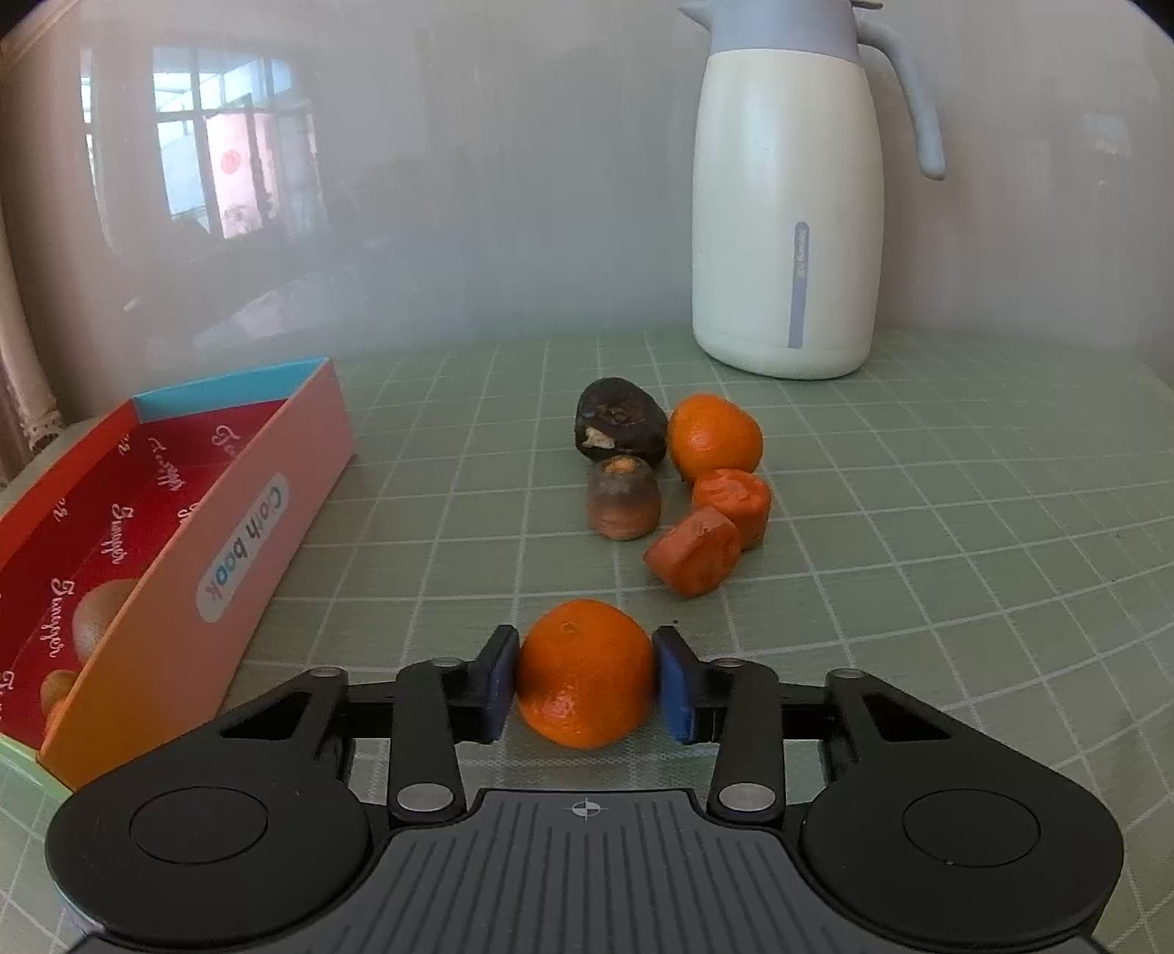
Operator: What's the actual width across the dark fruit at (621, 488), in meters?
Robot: Close to 0.029 meters.
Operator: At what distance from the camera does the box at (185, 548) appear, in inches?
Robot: That's 5.8 inches.
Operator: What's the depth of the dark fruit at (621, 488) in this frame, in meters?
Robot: About 0.214 meters.
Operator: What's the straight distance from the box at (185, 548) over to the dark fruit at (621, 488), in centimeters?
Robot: roughly 16.4 centimeters
